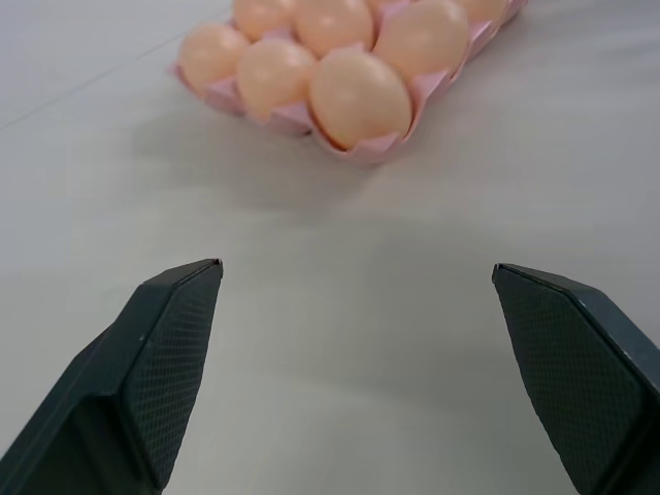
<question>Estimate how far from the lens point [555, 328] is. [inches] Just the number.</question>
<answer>3.0</answer>
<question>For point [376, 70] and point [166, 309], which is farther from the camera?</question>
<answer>point [376, 70]</answer>
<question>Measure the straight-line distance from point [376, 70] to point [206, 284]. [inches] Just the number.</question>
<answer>4.8</answer>
